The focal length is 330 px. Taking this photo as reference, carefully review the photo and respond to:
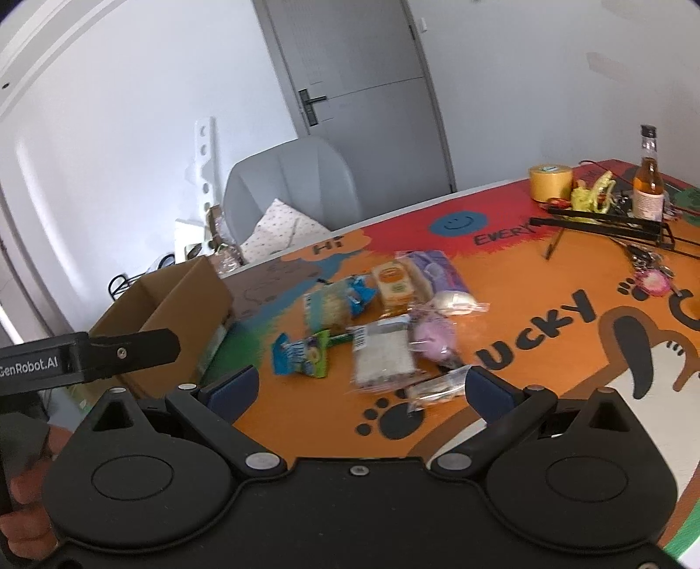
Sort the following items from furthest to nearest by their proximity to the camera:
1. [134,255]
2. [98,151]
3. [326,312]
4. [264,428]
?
[134,255] > [98,151] > [326,312] > [264,428]

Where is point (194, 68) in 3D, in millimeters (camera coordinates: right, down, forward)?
(-991, -1331, 1455)

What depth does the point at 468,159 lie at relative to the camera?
167.6cm

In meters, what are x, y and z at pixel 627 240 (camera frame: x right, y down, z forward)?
(0.351, -0.063, 0.318)

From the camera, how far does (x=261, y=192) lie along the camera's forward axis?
1108 mm

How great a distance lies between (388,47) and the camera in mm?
1560

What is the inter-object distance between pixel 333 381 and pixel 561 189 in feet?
1.491

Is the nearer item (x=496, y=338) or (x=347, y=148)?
(x=496, y=338)

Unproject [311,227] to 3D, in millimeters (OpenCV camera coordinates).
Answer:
(-162, -210, 1100)

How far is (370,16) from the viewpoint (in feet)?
4.743

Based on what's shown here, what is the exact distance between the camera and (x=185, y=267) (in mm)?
398

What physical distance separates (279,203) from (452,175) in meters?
1.347

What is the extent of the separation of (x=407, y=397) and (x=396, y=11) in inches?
83.95

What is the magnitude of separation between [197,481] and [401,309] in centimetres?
29.4

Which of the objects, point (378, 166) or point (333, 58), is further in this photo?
point (378, 166)

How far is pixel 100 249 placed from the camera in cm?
188.3

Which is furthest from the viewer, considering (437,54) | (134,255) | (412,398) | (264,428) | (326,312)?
(134,255)

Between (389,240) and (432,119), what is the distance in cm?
168.3

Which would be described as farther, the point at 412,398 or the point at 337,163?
the point at 337,163

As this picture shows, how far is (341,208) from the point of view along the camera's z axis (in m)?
1.089

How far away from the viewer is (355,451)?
224mm

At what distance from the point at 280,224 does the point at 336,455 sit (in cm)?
96.5

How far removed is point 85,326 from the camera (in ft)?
7.032
